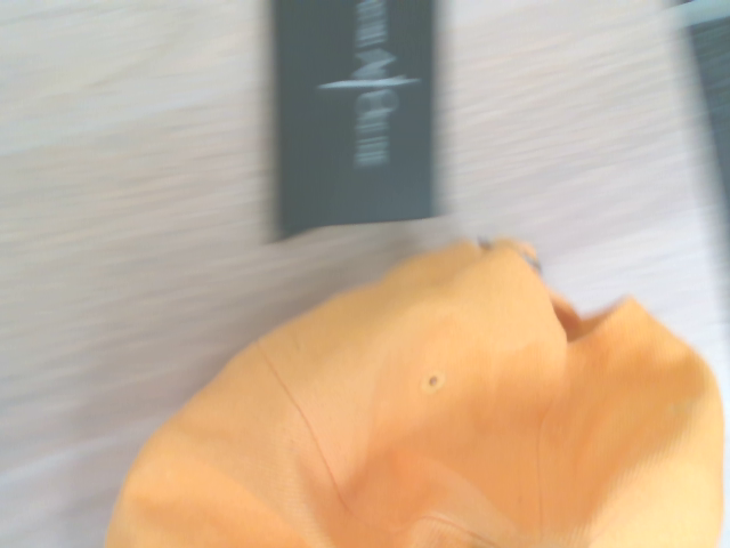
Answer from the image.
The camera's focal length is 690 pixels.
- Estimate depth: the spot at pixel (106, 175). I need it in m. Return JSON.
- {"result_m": 0.236}
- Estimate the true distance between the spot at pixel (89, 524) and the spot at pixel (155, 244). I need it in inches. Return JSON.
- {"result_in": 3.8}
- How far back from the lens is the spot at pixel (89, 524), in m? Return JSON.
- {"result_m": 0.237}
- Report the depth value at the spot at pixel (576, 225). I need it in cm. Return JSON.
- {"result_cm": 26.3}
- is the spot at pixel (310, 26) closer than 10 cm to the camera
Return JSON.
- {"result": false}
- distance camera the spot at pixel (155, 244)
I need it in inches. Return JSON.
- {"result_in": 9.4}
